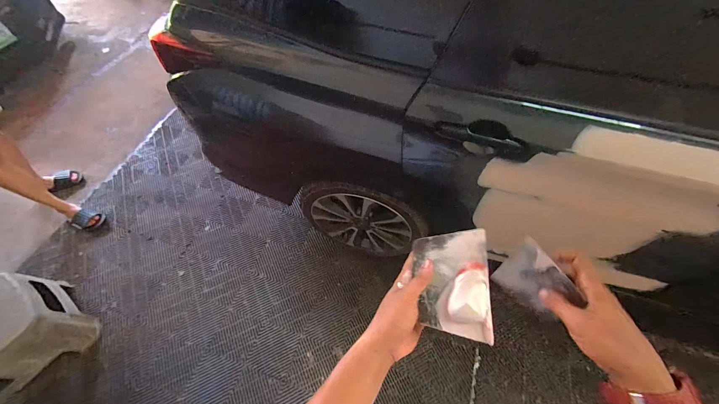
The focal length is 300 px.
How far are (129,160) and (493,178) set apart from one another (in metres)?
2.310

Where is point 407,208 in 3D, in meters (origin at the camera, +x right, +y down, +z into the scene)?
(0.207, 0.028, 1.305)

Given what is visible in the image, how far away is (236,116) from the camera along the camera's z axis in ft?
4.377

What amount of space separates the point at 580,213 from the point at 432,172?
1.764 ft

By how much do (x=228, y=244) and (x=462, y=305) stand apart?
1.630m

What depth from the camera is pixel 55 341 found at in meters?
1.340

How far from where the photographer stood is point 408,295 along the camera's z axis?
15.29 inches

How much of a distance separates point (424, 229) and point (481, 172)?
416 mm

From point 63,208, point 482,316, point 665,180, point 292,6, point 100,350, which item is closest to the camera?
point 482,316

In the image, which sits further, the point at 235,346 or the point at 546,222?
the point at 235,346

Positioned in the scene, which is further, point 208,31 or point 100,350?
point 100,350

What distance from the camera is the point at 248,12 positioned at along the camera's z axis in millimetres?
1197

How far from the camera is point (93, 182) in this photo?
201.8 centimetres

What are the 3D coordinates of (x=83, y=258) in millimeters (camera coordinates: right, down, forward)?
(-1521, 310, 1673)

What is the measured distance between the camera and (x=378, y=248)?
1.574 metres

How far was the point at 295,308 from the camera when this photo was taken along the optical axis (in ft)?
5.062

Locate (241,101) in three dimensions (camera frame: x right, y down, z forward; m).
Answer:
(-0.501, -0.431, 1.291)

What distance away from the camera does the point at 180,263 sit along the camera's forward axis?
1671 millimetres

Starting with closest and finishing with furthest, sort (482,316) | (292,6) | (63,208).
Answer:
(482,316) < (292,6) < (63,208)

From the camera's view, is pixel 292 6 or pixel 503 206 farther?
pixel 292 6

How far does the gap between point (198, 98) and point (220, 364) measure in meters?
1.196

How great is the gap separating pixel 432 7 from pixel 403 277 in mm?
1239

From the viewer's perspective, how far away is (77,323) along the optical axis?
1.440 metres
